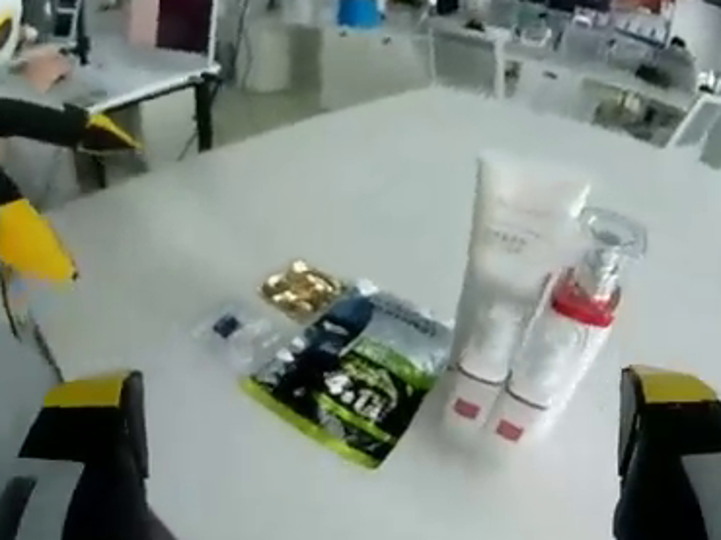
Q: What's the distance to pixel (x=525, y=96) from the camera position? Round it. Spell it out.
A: Two hundred thirteen centimetres
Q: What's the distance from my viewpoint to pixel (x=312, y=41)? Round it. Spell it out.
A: Three hundred two centimetres
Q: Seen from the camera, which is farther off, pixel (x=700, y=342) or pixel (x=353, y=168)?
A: Pixel (x=353, y=168)
